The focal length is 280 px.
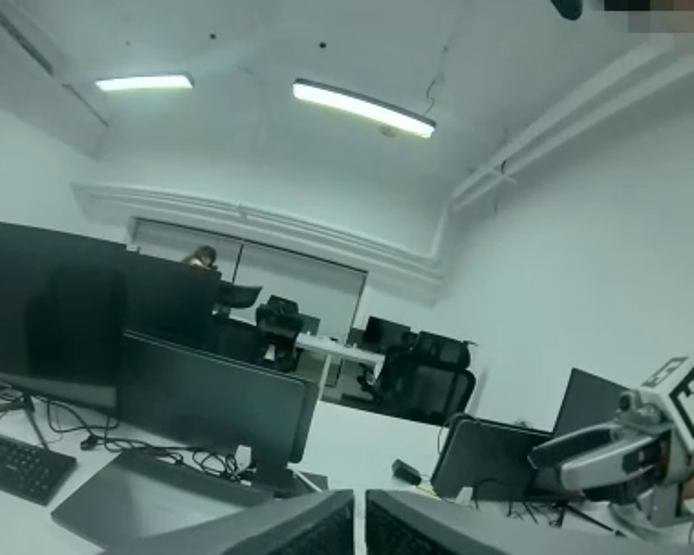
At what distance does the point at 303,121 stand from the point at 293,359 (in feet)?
9.30

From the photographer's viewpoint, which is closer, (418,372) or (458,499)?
(458,499)

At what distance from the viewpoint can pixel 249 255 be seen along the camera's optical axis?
386.8 centimetres

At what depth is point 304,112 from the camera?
3153mm

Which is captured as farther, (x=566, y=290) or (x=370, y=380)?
(x=370, y=380)

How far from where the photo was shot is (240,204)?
3.17 m

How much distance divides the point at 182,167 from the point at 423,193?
3263 mm

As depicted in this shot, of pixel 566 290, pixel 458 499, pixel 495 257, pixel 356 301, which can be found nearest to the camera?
pixel 458 499

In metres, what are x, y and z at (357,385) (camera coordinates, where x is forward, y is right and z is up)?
(3.564, 0.149, -1.472)

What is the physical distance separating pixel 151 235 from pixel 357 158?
10.586 ft

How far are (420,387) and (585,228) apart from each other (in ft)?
5.41

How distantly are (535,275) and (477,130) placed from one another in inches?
63.91

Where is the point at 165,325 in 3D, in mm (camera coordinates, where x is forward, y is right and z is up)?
(775, -571, -125)

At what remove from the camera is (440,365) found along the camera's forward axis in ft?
4.66

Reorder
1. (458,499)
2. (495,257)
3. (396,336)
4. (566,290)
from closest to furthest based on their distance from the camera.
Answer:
(458,499) → (566,290) → (495,257) → (396,336)

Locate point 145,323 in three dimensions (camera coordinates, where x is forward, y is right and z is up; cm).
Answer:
(77.4, -65.0, -11.7)

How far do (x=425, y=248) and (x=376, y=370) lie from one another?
167.7 cm

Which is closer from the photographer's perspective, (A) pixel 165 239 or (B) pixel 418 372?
(B) pixel 418 372

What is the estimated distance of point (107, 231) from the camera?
3.54 meters

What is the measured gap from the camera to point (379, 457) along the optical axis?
77.8 centimetres

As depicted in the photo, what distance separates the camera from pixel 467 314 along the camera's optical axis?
9.215 feet

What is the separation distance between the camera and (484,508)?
0.55 m

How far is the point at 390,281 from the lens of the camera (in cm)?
374.4
